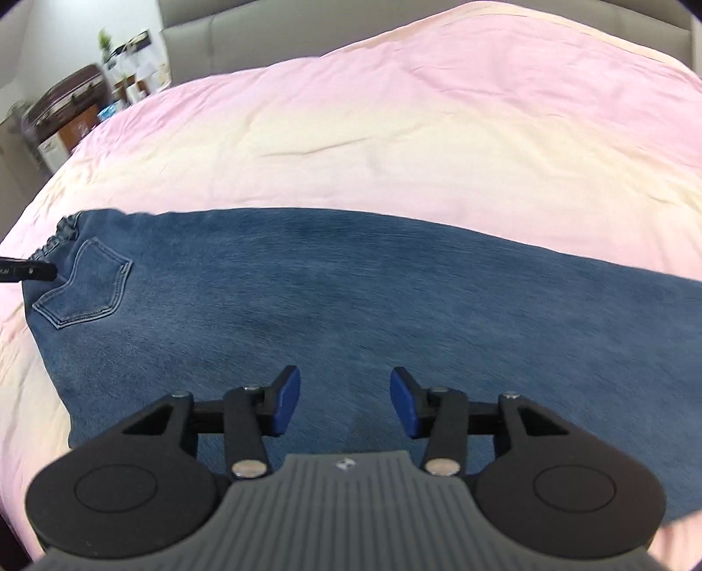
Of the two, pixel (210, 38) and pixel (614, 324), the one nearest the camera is pixel (614, 324).
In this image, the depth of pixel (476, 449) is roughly 14.5 cm.
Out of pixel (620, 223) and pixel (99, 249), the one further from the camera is pixel (99, 249).
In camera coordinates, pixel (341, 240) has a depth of 26.4 cm.
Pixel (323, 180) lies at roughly 32.4 cm from the camera.
